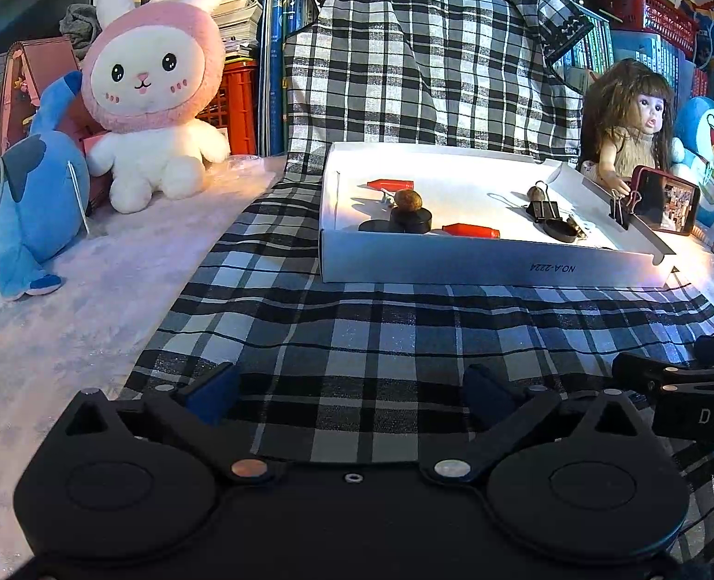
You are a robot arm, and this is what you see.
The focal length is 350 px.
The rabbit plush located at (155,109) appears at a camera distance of 273 mm.
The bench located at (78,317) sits 177 mm from the camera.
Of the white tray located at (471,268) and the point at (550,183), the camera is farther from the point at (550,183).
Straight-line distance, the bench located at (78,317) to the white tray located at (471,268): 261 mm.
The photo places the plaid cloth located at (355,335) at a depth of 172 mm.
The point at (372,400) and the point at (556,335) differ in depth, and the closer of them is the point at (372,400).
